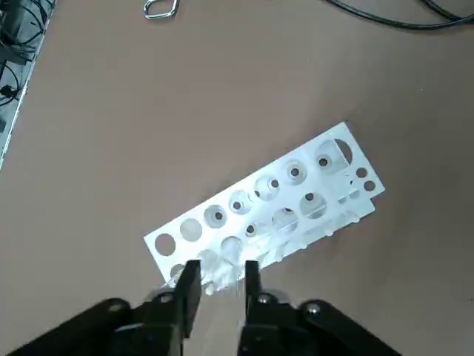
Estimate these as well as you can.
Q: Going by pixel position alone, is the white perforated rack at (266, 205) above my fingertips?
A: Yes.
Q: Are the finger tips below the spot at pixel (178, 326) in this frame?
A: No.
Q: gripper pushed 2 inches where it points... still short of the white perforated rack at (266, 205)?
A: Yes
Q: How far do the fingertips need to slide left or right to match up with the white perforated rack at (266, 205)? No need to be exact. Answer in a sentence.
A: The lateral move that lines the hand up with the white perforated rack at (266, 205) is 0.03 meters to the right.
